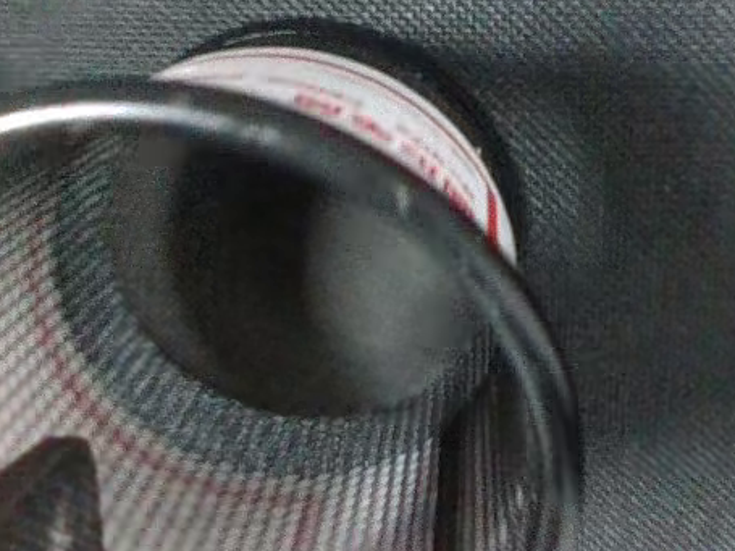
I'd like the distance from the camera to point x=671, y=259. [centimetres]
19.1 cm
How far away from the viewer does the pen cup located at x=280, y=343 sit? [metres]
0.204 m
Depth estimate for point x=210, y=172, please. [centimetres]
19.1 cm
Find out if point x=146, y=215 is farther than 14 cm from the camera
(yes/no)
Yes
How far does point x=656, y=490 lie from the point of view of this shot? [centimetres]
20.9 cm
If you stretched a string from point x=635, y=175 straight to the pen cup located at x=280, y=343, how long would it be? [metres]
0.079 m
